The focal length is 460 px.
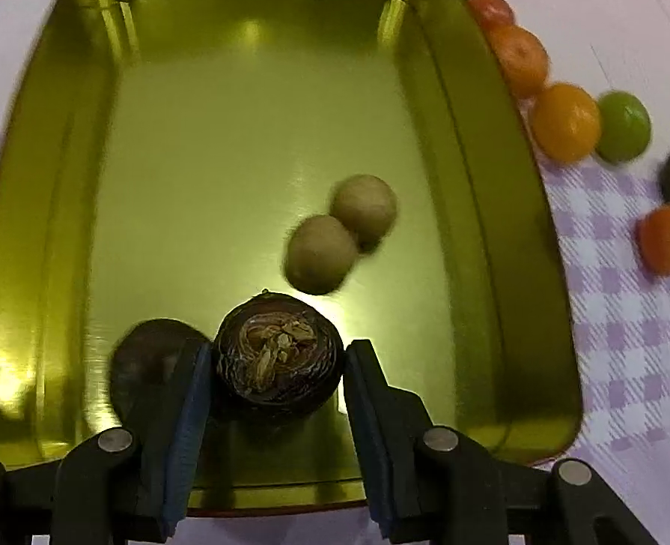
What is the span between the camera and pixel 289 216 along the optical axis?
17.3 cm

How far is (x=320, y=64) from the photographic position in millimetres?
200

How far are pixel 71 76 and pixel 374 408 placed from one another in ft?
0.59

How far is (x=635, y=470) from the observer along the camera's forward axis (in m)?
0.16

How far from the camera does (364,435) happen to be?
9.4 centimetres

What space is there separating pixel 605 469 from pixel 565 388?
3.01 inches

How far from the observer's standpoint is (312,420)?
5.96 inches

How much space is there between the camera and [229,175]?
17.5cm

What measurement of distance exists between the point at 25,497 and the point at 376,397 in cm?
7.3

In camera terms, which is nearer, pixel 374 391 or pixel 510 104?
pixel 374 391

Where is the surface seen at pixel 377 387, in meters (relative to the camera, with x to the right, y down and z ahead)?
(0.010, 0.025, 0.100)

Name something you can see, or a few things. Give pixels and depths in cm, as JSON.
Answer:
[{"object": "gold tin", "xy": [42, 205], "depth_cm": 14.5}, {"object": "dark fruit", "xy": [277, 363], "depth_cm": 11.4}]

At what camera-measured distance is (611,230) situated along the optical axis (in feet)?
0.65

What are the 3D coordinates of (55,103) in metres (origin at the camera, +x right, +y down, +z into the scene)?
(-0.110, -0.066, 0.150)

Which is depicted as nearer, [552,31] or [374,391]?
[374,391]

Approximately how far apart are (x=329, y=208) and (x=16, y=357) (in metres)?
0.13

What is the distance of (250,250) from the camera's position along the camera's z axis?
167mm

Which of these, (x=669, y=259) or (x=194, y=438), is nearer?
(x=194, y=438)
